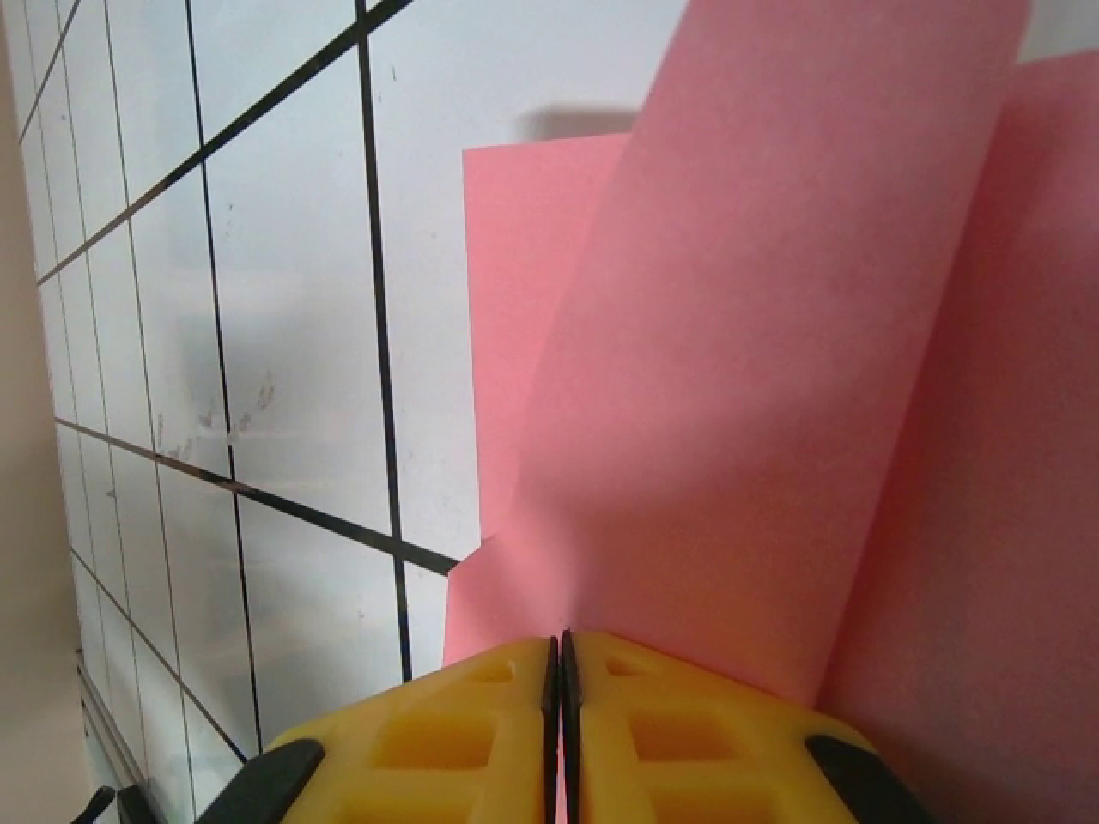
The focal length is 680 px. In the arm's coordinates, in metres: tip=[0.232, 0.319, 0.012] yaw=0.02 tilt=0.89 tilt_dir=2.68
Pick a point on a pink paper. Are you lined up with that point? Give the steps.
Pink paper: pixel (739, 339)
Spot straight below the gripper: (594, 656)
Gap right in the picture ~ 0.025 m
Gap up in the picture ~ 0.045 m
Picture right, in the arm's axes = (cos(yaw), sin(yaw)) = (cos(0.02), sin(0.02)) = (1.000, 0.020)
Picture up, in the arm's axes = (-sin(yaw), cos(yaw)) = (-0.020, 1.000)
Move = gap right * picture right + gap up * picture up = 0.025 * (1.000, 0.020) + 0.045 * (-0.020, 1.000) = (0.024, 0.045) m
New position = tip + move = (0.232, 0.319) + (0.024, 0.045) = (0.256, 0.364) m
Length of the move = sqrt(0.024**2 + 0.045**2) = 0.051 m
Lined up (within 0.02 m)? 0.051 >= 0.02, so no
